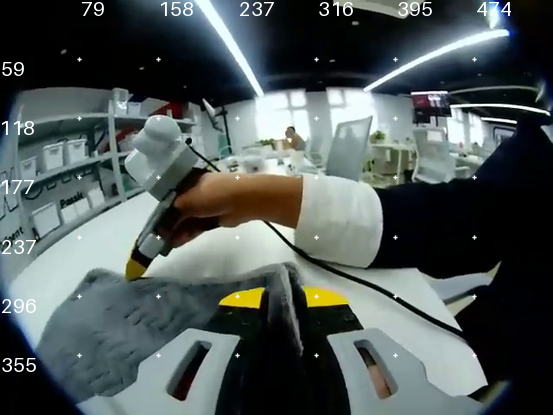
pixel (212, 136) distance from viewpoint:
16 ft
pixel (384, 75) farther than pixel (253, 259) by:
10 ft
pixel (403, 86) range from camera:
12 ft
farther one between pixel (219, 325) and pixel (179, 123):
Pixel (179, 123)
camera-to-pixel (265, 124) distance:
17 ft
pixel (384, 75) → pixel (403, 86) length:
4 ft
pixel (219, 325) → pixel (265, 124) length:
19 ft
